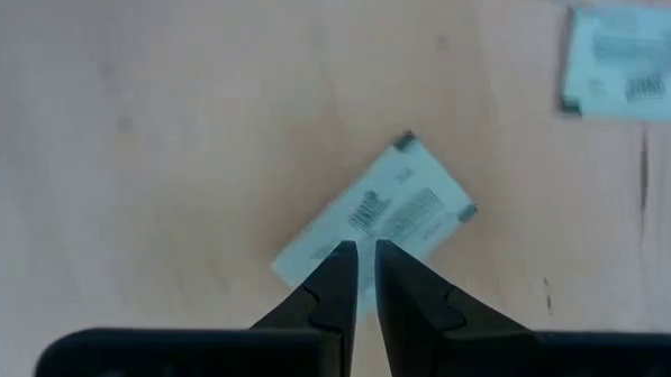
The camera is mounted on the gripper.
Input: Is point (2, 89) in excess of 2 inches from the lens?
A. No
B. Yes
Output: B.
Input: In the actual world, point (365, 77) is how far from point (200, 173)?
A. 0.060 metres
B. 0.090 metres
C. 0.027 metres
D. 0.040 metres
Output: A.
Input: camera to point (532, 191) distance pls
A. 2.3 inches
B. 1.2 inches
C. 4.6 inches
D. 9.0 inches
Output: C.
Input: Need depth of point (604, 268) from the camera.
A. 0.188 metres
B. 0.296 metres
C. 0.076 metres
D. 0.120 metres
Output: D.
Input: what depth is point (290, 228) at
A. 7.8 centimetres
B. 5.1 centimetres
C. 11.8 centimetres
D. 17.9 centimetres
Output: C.
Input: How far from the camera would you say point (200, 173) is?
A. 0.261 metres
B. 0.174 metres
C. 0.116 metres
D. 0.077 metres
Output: C.
